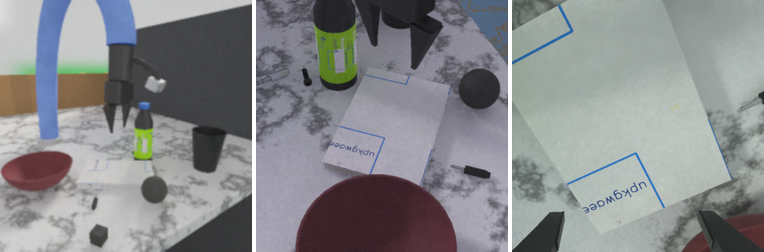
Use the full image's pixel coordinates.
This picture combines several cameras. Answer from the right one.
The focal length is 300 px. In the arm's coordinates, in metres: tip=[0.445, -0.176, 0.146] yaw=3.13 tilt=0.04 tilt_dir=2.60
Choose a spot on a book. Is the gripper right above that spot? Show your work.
Book: at (611, 106)
Going straight down, the gripper lands at: (615, 120)
Offset right in the picture ≈ -0.003 m
Offset up in the picture ≈ 0.011 m
Picture right, in the arm's axes = (cos(yaw), sin(yaw)) = (cos(3.13), sin(3.13)) = (-1.000, 0.012)
Picture up, in the arm's axes = (-sin(yaw), cos(yaw)) = (-0.012, -1.000)
Move = offset right · picture right + offset up · picture up = -0.003 · (-1.000, 0.012) + 0.011 · (-0.012, -1.000) = (0.003, -0.011) m
Target = tip + move = (0.445, -0.176) + (0.003, -0.011) = (0.448, -0.187) m
Length of the move = √(0.003² + (-0.011)²) = 0.011 m
Lined up (within 0.02 m)? 0.011 < 0.02, so yes
